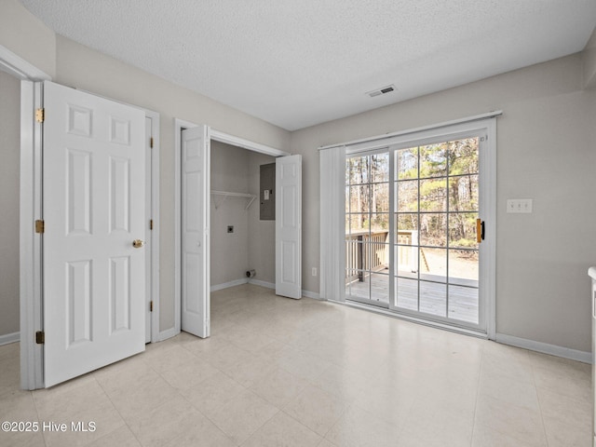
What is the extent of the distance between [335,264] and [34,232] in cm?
306

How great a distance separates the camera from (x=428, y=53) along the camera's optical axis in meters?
2.27

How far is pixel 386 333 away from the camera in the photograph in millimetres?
2775

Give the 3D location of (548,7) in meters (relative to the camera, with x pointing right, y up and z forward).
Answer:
(1.64, 1.41, 1.77)

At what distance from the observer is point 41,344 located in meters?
1.87

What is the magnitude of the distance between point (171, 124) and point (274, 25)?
141cm

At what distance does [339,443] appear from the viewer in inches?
55.9

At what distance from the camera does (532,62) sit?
94.3 inches

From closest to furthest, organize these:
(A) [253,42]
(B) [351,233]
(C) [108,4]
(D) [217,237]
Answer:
(C) [108,4] → (A) [253,42] → (B) [351,233] → (D) [217,237]

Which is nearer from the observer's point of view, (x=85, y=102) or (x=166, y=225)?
(x=85, y=102)

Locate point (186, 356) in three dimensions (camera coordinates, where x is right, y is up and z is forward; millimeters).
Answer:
(-954, -1137, 2324)

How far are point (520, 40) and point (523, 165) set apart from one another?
102cm

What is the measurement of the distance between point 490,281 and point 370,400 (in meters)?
1.77

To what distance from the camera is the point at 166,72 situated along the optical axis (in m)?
2.57

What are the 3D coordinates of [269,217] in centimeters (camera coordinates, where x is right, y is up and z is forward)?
(-50, 11, 476)

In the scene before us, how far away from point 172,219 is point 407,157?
2.72 meters

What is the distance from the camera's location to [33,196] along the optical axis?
6.06 feet

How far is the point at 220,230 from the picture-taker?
4605 millimetres

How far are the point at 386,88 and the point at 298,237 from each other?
2158mm

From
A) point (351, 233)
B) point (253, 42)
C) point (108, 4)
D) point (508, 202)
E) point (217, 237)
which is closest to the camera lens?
point (108, 4)

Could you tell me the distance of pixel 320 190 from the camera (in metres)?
3.88

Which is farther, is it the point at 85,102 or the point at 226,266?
the point at 226,266
